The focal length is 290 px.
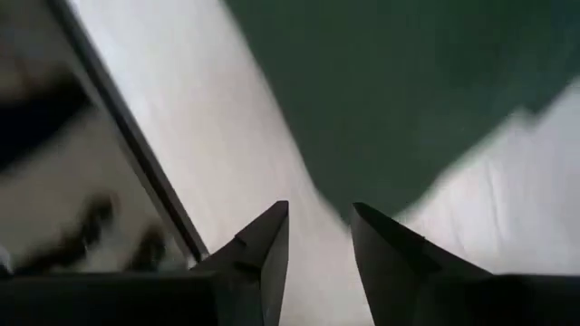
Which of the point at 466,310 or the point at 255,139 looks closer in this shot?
the point at 466,310

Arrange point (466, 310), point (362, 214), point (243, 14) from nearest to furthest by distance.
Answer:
1. point (466, 310)
2. point (362, 214)
3. point (243, 14)

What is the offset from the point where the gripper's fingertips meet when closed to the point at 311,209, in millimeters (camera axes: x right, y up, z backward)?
(1, -8, -62)

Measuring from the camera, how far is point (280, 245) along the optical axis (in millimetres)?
85

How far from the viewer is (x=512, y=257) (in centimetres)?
17.4

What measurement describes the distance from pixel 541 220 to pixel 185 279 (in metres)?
0.198

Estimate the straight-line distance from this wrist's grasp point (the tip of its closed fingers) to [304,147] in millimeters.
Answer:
56

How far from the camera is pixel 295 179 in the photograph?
164 millimetres

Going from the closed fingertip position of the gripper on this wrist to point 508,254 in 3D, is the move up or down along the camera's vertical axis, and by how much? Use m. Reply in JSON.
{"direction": "down", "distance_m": 0.035}

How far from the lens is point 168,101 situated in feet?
0.494

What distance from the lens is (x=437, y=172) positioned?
0.518 ft

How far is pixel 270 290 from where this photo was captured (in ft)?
0.243

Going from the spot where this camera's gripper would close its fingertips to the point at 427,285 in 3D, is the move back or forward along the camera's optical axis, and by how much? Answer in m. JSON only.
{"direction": "back", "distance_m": 0.052}

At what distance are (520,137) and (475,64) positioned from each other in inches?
1.74

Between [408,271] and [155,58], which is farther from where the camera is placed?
[155,58]

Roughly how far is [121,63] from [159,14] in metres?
0.031

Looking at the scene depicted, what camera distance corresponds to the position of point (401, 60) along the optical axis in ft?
0.451

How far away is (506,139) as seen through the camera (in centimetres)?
14.5

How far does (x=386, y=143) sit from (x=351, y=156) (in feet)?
0.064

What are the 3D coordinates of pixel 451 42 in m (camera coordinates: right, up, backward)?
(0.073, 0.056, -0.133)

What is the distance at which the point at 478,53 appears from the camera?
0.134 meters

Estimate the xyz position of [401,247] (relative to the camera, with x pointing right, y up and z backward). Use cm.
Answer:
(2.6, -2.0, -7.0)

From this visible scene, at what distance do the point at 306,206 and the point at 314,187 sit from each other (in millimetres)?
13

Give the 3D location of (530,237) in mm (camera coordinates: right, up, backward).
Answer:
(137, -42, -166)

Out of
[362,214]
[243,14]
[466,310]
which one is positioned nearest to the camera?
[466,310]

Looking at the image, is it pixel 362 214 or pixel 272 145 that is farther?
pixel 272 145

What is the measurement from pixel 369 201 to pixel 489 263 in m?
0.085
